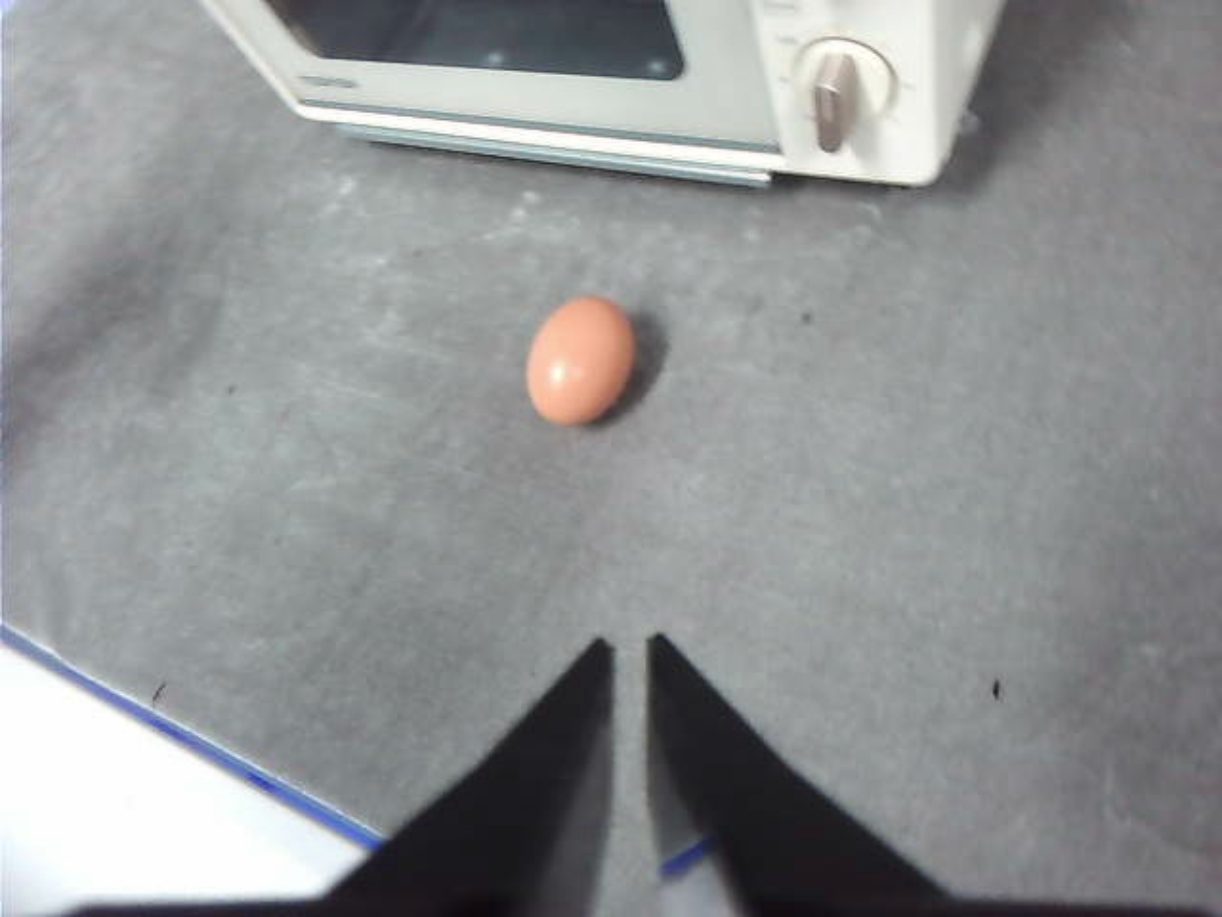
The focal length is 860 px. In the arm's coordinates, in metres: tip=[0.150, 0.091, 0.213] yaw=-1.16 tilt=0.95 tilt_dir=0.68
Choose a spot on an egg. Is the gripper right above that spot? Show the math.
Egg: at (583, 352)
Spot straight below the gripper: (830, 833)
Error right in the picture ≈ -0.073 m
Error up in the picture ≈ 0.178 m
Picture right, in the arm's axes = (cos(yaw), sin(yaw)) = (cos(-1.16), sin(-1.16)) = (0.399, -0.917)
Picture up, in the arm's axes = (-sin(yaw), cos(yaw)) = (0.917, 0.399)
Move = error right × picture right + error up × picture up = -0.073 × (0.399, -0.917) + 0.178 × (0.917, 0.399) = (0.134, 0.138) m
Target = tip + move = (0.150, 0.091) + (0.134, 0.138) = (0.284, 0.229) m
Length of the move = √(0.134² + 0.138²) = 0.192 m
Lined up (within 0.02 m)? 0.192 ≥ 0.02, so no
